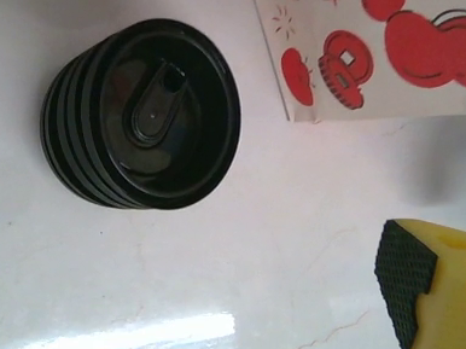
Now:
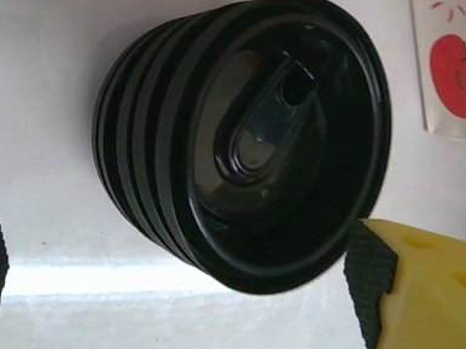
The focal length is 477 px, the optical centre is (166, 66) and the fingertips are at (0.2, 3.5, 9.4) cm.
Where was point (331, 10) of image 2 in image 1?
[186, 28]
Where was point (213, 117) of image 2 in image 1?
[120, 105]
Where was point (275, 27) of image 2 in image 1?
[148, 39]
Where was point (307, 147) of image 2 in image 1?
[189, 123]
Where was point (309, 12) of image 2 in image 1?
[171, 30]
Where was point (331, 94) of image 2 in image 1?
[198, 85]
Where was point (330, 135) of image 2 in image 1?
[203, 113]
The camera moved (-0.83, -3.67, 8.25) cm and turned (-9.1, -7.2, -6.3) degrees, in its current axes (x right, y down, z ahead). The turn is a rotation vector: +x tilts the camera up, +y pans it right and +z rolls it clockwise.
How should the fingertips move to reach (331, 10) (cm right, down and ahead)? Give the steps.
In image 1: (186, 28)
Lens distortion: small
With the camera's turn undone = (186, 28) rotated by (9.1, 7.2, 6.3) degrees = (257, -45)
Shift in x = 257 − 331 = -74 px
Pixels from centre = 257 − 166 = 91 px
Depth = (focal length × move right − pixels from centre × move ahead) / shift = (477 × (-0.83) − 91 × 8.25) / (-74) = (-395.91 − 750.75) / (-74) = -1146.66 / (-74) = 15.5 cm
Right of the camera = (x − centre x) × depth / focal length = (331 − 166) × 15.5 / 477 = 5.4 cm
Down from the camera = (y − centre y) × depth / focal length = (10 − 66) × 15.5 / 477 = -1.8 cm
From the fingertips = (right, down, depth) − fingertips = (5.4, -1.8, 15.5) − (0.2, 3.5, 9.4) = (5.2, -5.3, 6.1) cm
Between the fingers? no
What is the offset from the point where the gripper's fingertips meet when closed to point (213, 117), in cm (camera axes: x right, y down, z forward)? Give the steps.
In image 1: (120, 105)
Lens distortion: small
With the camera's turn undone = (120, 105) rotated by (9.1, 7.2, 6.3) degrees = (180, 27)
Shift in y = 27 − 117 = -90 px
Pixels from centre = 27 − 66 = -39 px
Depth = (focal length × move down − pixels from centre × move ahead) / shift = (477 × (-3.67) − (-39) × 8.25) / (-90) = (-1750.59 − (-321.75)) / (-90) = -1428.84 / (-90) = 15.9 cm
Right of the camera = (x − centre x) × depth / focal length = (213 − 166) × 15.9 / 477 = 1.6 cm
Down from the camera = (y − centre y) × depth / focal length = (117 − 66) × 15.9 / 477 = 1.7 cm
From the fingertips = (right, down, depth) − fingertips = (1.6, 1.7, 15.9) − (0.2, 3.5, 9.4) = (1.4, -1.8, 6.5) cm
Between the fingers? no
